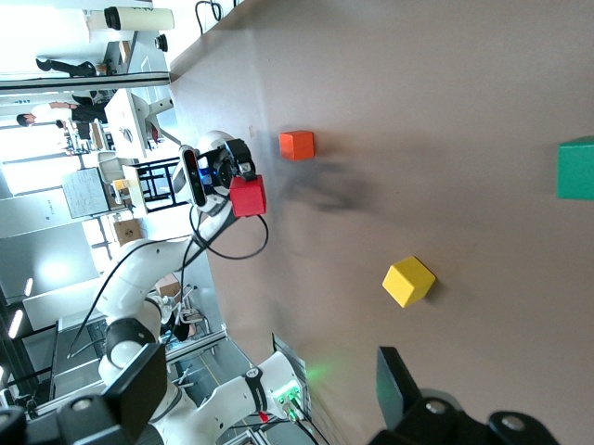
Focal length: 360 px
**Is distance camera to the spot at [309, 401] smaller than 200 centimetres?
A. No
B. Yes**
B

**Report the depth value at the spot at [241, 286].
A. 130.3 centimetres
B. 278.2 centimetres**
A

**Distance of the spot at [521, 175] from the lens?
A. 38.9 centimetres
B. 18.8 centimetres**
A

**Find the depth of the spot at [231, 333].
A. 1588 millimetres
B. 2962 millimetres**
A

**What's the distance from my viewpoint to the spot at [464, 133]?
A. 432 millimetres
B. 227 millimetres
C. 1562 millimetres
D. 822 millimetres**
A

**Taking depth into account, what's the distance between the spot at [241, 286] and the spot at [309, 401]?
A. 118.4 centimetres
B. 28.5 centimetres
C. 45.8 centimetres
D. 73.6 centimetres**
C

